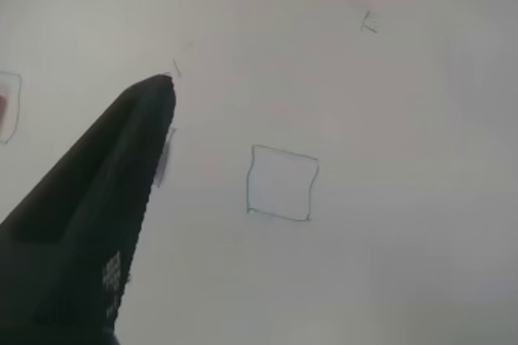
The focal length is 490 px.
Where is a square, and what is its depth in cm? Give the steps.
Position in the image: (283, 170)
Opposite edges: (275, 216), (286, 150)
Size in the image = √((286 - 275)² + (216 - 150)²) = 67 px
Real size ≈ 4.8 cm
Distance from the camera = focal length · real size / size in the image = 490 · 4.8 / 67 = 35.1 cm
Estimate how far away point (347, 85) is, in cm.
37.0
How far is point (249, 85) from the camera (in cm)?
36.5
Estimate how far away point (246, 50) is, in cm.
36.7
